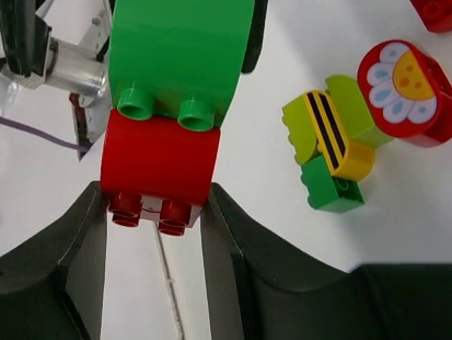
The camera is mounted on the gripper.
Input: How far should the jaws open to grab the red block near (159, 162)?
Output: 31 mm
